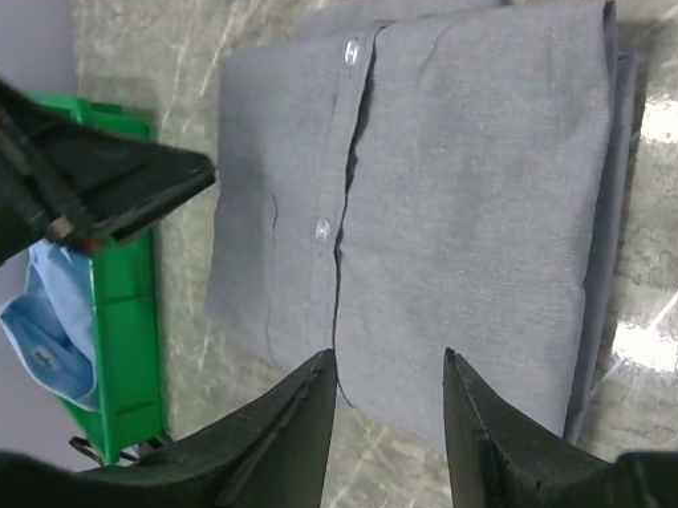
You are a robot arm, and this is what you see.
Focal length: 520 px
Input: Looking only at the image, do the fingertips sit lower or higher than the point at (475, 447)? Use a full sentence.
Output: The fingertips are higher in the image.
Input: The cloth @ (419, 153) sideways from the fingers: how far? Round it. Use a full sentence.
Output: Relative to the jaws, the side-to-side position of the cloth @ (419, 153) is 1 centimeter right.
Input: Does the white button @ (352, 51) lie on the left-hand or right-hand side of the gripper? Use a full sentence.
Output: The white button @ (352, 51) lies to the gripper's left.
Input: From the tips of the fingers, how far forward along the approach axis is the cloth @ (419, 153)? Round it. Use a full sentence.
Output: The forward distance from the fingertips along the tool axis to the cloth @ (419, 153) is 12 centimeters.
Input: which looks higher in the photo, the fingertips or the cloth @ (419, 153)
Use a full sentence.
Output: In the photo, the cloth @ (419, 153) appears higher than the fingertips.
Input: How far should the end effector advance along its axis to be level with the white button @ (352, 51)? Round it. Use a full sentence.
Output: Along where the gripper points, the separation between its tips and the white button @ (352, 51) is 17 centimeters.
